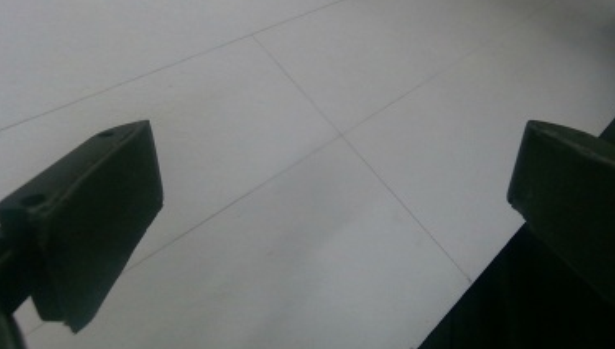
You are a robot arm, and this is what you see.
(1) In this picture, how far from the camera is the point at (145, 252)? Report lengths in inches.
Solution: Roughly 6.4 inches from the viewpoint.
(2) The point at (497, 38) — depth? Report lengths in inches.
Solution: 11.5 inches, roughly.
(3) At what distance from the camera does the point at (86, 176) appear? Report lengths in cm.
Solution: Roughly 6.2 centimeters from the viewpoint.
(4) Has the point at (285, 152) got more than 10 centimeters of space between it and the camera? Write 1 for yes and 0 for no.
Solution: 1
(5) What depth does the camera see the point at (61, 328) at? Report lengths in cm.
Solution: Approximately 14.3 centimeters.
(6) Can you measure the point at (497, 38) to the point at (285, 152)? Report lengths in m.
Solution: 0.218 meters or so.
